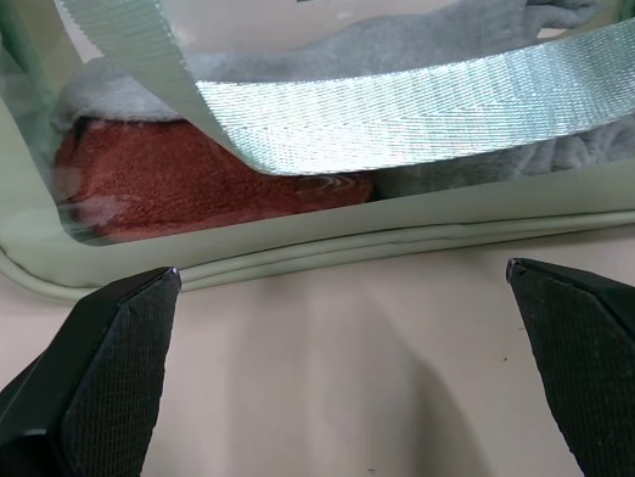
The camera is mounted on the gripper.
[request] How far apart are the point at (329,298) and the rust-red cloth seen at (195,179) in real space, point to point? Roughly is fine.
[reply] 6 cm
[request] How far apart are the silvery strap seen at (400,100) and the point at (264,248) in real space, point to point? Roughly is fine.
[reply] 6 cm
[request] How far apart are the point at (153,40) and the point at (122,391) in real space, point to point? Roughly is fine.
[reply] 6 cm
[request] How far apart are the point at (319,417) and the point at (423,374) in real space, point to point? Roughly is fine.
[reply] 3 cm
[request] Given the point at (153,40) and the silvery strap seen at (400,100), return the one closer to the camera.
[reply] The point at (153,40)
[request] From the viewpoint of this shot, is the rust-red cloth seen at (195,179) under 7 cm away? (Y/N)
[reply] N
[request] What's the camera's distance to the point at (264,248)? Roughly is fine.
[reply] 15 cm
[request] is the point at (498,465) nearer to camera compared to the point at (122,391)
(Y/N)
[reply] N
